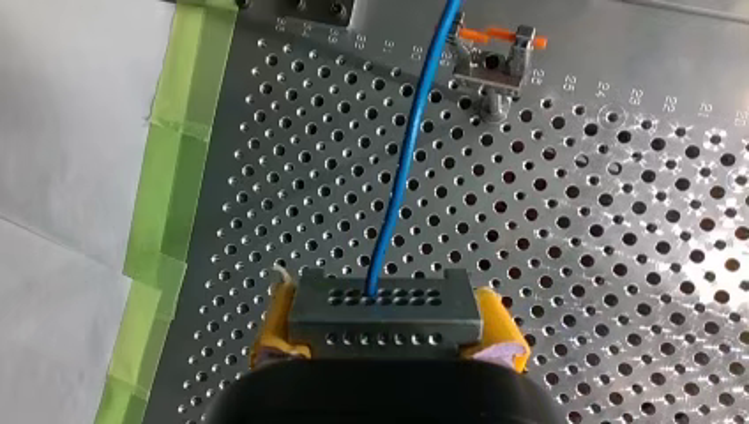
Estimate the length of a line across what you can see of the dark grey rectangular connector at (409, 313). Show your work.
Real size ≈ 4.0 cm
Edge pixels: (290, 313), (477, 313)
Apparent size = 477 - 290 = 187 px
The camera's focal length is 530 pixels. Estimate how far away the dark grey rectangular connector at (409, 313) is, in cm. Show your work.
Distance from the camera = focal length × real size / apparent size = 530 × 4.0 / 187 = 11.3 cm
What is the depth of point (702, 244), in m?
0.32
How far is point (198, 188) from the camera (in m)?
0.40
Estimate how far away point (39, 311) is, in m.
0.44
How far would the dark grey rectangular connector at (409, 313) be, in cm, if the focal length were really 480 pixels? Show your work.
Distance from the camera = focal length × real size / apparent size = 480 × 4.0 / 187 = 10.3 cm
